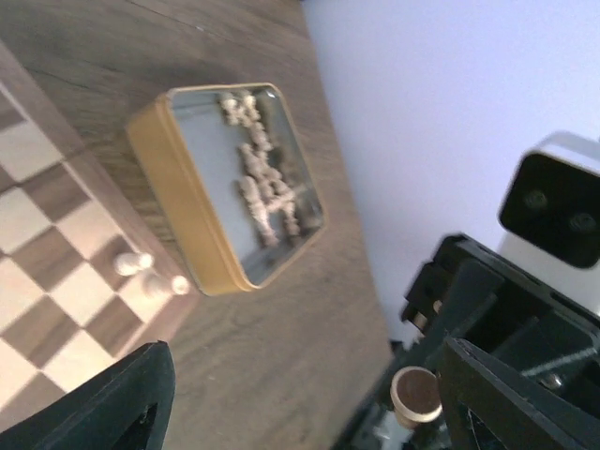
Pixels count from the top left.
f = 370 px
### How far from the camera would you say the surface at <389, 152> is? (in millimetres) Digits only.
696

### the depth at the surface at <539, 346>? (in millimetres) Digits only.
138

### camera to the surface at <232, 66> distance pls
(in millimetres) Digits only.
460

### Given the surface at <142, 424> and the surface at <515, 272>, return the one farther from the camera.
surface at <515, 272>

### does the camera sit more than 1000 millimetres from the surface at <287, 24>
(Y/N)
N.

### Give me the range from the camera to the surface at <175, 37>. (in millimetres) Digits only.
387

